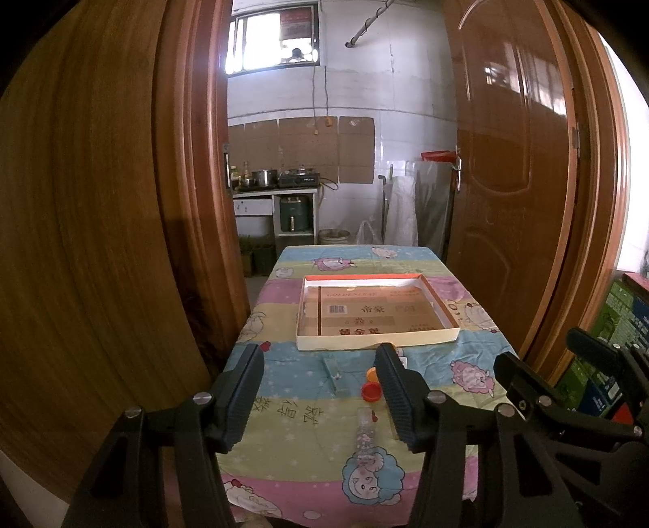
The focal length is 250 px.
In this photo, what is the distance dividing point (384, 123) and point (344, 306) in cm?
217.2

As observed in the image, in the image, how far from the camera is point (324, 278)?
0.607 metres

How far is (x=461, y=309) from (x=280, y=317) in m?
0.409

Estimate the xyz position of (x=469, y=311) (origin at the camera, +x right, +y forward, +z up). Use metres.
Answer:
(0.343, 0.502, -0.065)

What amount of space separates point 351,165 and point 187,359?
2.262 metres

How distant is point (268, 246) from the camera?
2139mm

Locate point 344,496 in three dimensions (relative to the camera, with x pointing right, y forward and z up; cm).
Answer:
(2.5, 19.8, -23.4)

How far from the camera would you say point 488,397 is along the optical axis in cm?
29.3

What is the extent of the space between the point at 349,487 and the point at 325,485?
1.05 inches

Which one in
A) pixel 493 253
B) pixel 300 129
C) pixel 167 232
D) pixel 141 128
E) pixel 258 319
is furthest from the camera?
pixel 300 129

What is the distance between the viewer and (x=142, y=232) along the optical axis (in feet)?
0.703

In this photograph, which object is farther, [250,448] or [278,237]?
[278,237]

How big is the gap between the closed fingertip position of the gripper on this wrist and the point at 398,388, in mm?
54

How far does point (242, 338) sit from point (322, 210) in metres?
2.014

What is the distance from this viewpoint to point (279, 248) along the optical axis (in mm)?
2076

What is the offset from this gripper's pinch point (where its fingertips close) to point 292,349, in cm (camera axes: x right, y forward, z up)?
(-5.1, 29.1, -7.9)

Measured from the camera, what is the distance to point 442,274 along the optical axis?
0.680 m

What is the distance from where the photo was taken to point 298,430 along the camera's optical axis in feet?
0.919

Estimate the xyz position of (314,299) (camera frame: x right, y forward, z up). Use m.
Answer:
(-0.018, 0.567, -0.035)

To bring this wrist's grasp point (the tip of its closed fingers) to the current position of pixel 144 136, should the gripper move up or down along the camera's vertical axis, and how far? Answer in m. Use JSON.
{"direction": "up", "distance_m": 0.198}

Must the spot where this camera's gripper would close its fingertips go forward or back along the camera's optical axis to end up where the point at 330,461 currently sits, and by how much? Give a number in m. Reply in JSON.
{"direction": "forward", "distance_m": 0.110}

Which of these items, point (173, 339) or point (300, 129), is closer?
point (173, 339)

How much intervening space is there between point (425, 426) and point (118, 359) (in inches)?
10.24

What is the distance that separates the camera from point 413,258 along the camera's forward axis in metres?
0.786

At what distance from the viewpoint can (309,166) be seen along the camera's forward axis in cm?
216.4

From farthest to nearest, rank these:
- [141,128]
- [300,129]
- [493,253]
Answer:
[300,129]
[493,253]
[141,128]

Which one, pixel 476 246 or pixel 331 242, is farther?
pixel 331 242
